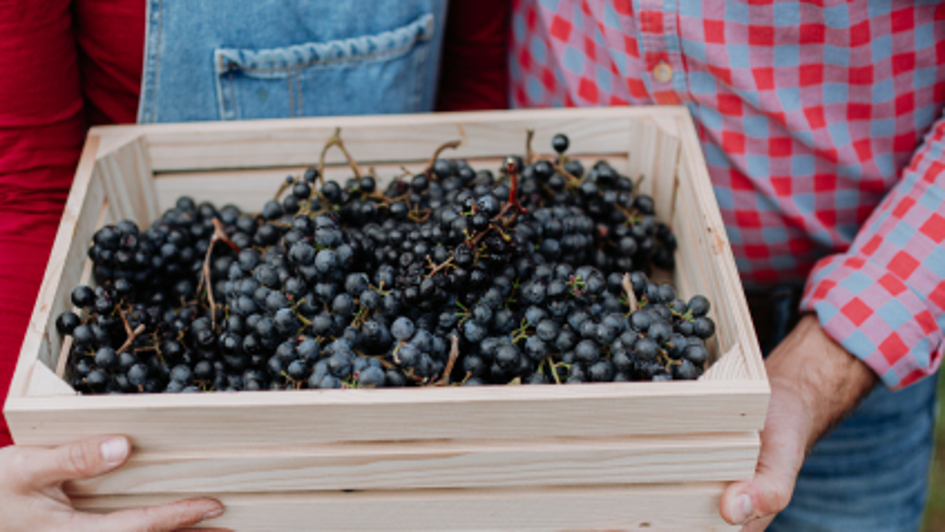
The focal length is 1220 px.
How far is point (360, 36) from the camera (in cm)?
90.8
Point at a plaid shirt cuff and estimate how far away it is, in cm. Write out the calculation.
Position in the image: (876, 318)
Endpoints: (816, 267), (934, 369)
Size in pixels = sqrt((934 - 816)^2 + (369 - 267)^2) = 156 px
True size: about 10.6 cm
Distance = focal length * true size / size in pixels = 1220 * 10.6 / 156 = 82.9 cm
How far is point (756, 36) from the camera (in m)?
0.84
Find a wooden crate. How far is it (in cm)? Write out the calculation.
Position in the image: (407, 430)
Endpoints: (32, 329), (762, 396)
Size in pixels = sqrt((762 - 32)^2 + (396 - 329)^2) = 733 px
True size: about 45.0 cm
Distance = focal length * true size / size in pixels = 1220 * 45.0 / 733 = 74.9 cm
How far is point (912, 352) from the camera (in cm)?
82.3
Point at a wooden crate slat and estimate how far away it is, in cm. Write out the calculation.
Position in the image: (394, 414)
Endpoints: (12, 421), (762, 407)
Size in pixels = sqrt((762 - 12)^2 + (421 - 407)^2) = 750 px
True size: about 43.4 cm
Distance = focal length * true size / size in pixels = 1220 * 43.4 / 750 = 70.6 cm
